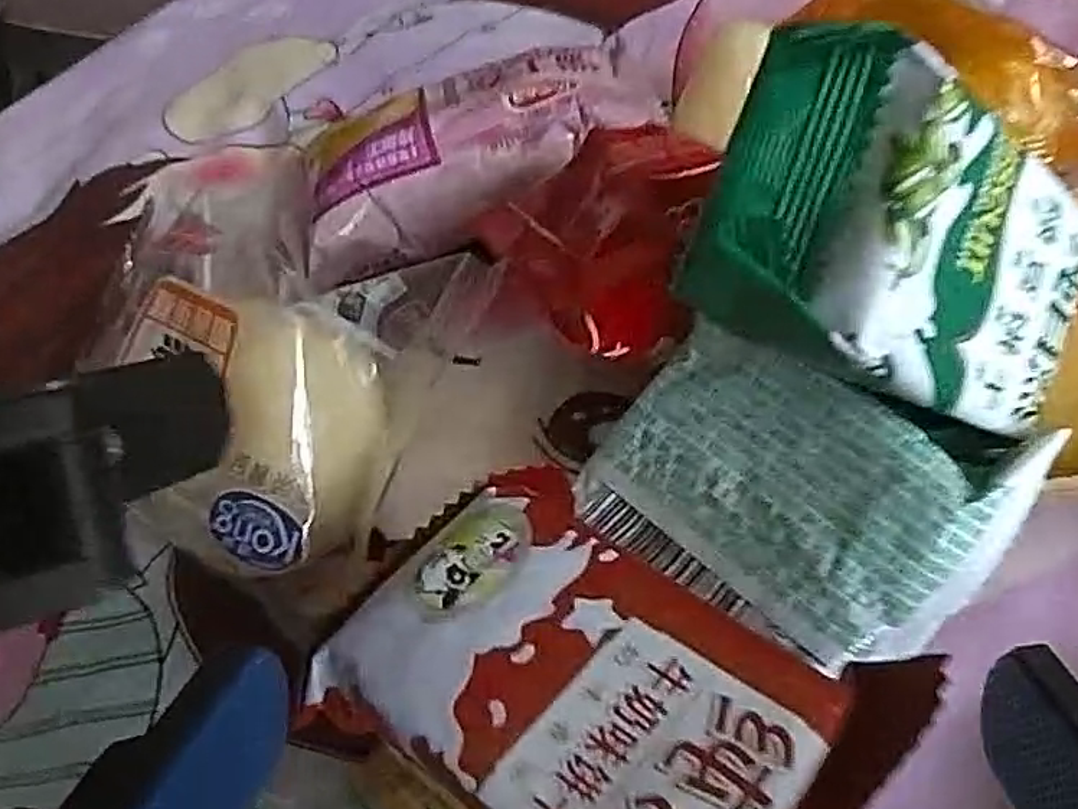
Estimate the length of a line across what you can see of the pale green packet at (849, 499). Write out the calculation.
Physical span ≈ 6.5 cm
Opposite edges: (651, 382), (986, 580)
Span in pixels = √((986 − 651)² + (580 − 382)²) = 389 px
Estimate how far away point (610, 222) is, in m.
0.156
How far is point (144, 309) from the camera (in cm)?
16.0
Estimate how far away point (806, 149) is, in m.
0.108
